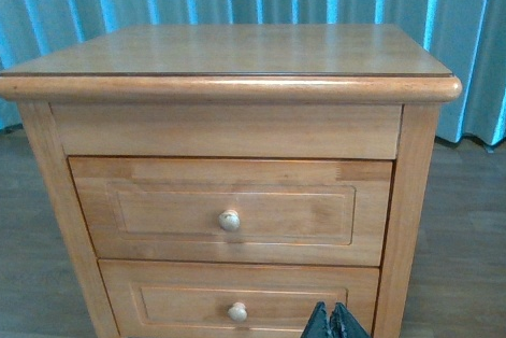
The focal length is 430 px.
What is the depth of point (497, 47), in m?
1.346
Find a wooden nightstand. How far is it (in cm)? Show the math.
Location: (234, 170)
Endpoints: (54, 208), (426, 178)
Apparent size = √((426 − 54)² + (208 − 178)²) = 373 px
Physical size ≈ 44.3 cm
Distance from the camera = focal length × physical size ÷ apparent size = 430 × 44.3 ÷ 373 = 51.1 cm
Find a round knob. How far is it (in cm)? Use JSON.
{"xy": [236, 312], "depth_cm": 57.5}
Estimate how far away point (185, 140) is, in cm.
46.4
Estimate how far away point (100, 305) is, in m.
0.607
